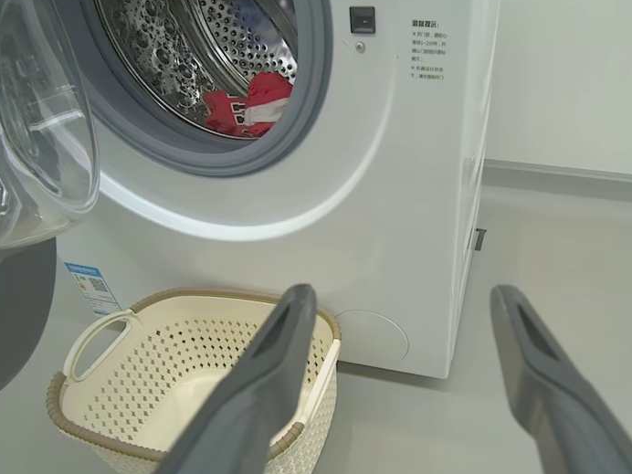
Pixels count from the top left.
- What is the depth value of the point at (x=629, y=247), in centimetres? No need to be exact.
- 79 centimetres.
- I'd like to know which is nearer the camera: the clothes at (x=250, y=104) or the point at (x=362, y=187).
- The point at (x=362, y=187).
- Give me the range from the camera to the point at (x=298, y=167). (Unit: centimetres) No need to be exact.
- 47 centimetres.
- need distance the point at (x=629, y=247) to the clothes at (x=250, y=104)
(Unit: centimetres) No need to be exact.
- 74 centimetres.
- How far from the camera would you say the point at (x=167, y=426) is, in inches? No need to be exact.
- 23 inches.
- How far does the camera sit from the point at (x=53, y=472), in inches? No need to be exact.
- 22 inches.
